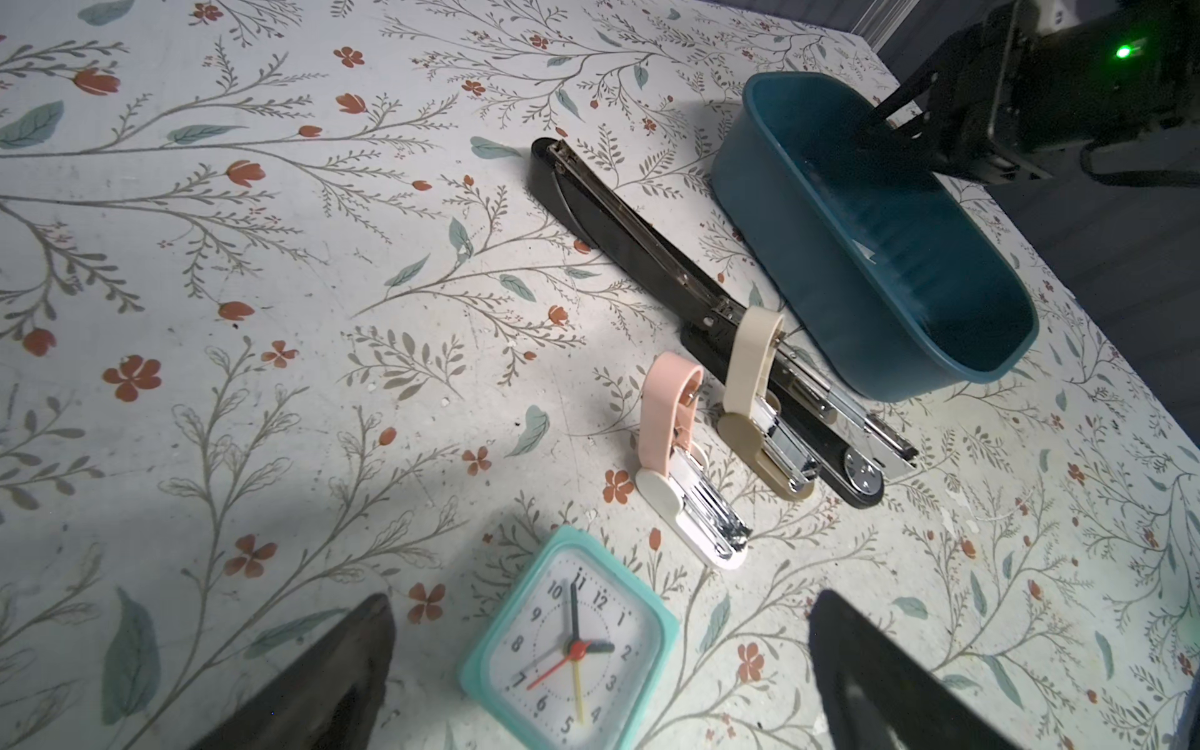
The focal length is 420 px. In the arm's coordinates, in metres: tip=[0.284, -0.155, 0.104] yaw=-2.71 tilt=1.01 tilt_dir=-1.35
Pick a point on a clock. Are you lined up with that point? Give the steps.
Clock: at (570, 649)
Going straight down, the gripper lands at: (534, 622)
Error right in the picture ~ 0.012 m
Error up in the picture ~ -0.008 m
Picture right, in the arm's axes = (cos(yaw), sin(yaw)) = (cos(-2.71), sin(-2.71)) = (-0.908, -0.418)
Picture up, in the arm's axes = (-sin(yaw), cos(yaw)) = (0.418, -0.908)
Move = error right * picture right + error up * picture up = 0.012 * (-0.908, -0.418) + (-0.008) * (0.418, -0.908) = (-0.014, 0.002) m
Goal = tip + move = (0.284, -0.155) + (-0.014, 0.002) = (0.270, -0.153) m
Length of the move = sqrt((-0.014)**2 + 0.002**2) = 0.014 m
Lined up (within 0.02 m)? 0.014 < 0.02, so yes
